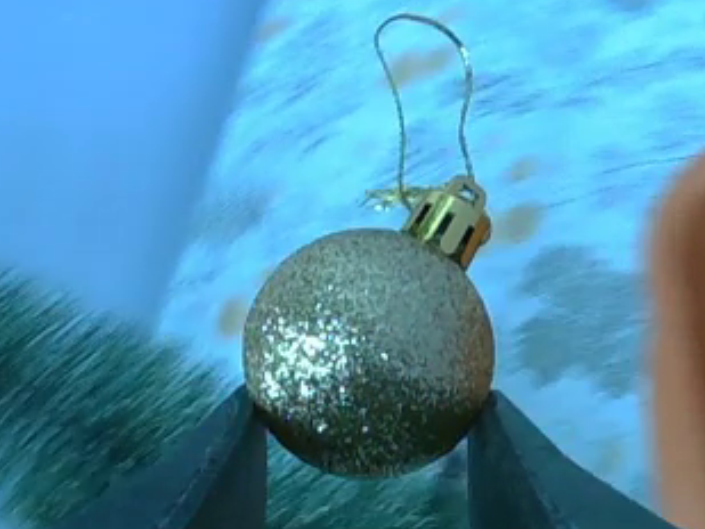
Quick one: depth of the spot at pixel <701, 274>? No need to be exact. Tell me briefly.
The spot at pixel <701, 274> has a depth from the camera of 0.37 m.

Quick one: depth of the spot at pixel <231, 470>? No need to be exact. Tell me briefly.
The spot at pixel <231, 470> has a depth from the camera of 0.11 m.

Quick one: depth of the spot at pixel <304, 69>? No need to be exact. Tell me briefly.
The spot at pixel <304, 69> has a depth from the camera of 0.83 m.

Quick one: depth of the spot at pixel <183, 525>? No need to be exact. Tell me briefly.
The spot at pixel <183, 525> has a depth from the camera of 0.08 m.

